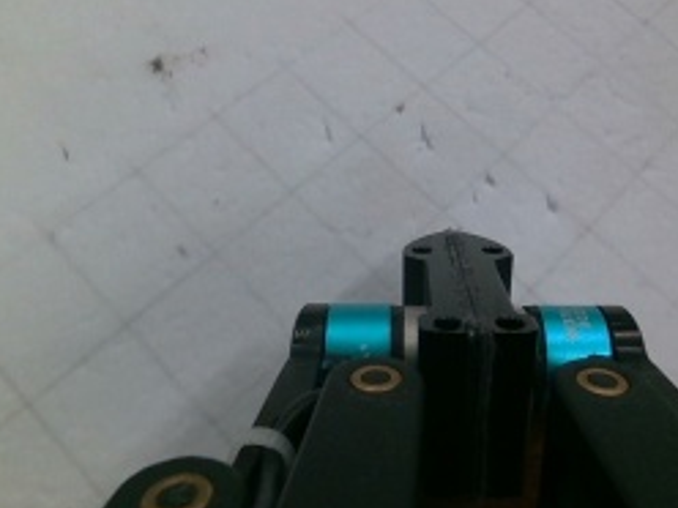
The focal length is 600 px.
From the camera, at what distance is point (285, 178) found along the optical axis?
4.84 inches

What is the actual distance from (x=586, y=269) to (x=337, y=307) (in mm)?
61

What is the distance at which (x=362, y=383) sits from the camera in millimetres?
67

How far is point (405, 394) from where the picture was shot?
6.4cm

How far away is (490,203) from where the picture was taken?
0.12 meters

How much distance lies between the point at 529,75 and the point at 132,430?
112 mm

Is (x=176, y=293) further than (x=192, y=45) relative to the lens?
No

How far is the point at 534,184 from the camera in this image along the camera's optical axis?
124mm

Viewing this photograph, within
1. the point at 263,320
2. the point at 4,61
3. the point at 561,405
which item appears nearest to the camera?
the point at 561,405

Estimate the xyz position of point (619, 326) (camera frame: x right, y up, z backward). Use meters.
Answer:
(0.037, -0.010, -0.075)

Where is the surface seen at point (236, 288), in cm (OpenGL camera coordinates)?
(-1.9, -0.6, -11.4)

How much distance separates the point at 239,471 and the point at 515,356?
34 millimetres

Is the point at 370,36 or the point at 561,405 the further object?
the point at 370,36

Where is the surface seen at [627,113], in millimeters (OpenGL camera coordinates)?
(67, 33, -133)

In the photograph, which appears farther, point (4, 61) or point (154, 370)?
point (4, 61)

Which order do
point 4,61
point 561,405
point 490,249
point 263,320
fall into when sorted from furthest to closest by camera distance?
point 4,61 > point 263,320 > point 490,249 > point 561,405

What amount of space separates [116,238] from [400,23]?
0.08 m

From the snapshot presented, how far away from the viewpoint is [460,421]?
0.07m

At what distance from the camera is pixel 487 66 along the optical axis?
136 mm

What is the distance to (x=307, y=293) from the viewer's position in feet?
0.37

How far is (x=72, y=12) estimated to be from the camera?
0.451 feet

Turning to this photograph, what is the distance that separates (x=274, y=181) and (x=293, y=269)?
0.02 metres

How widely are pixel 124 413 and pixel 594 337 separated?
7.7cm
